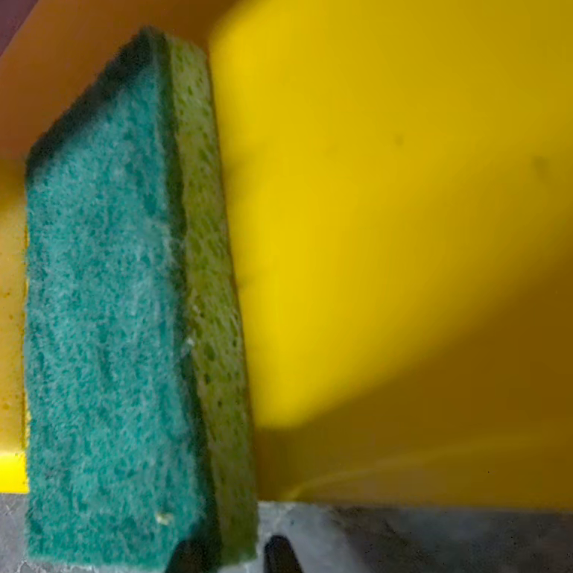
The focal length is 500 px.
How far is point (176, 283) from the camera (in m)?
0.10
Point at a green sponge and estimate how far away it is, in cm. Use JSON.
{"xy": [135, 372], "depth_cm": 10.8}
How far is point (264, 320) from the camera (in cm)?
10.8
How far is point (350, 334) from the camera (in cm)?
9.3
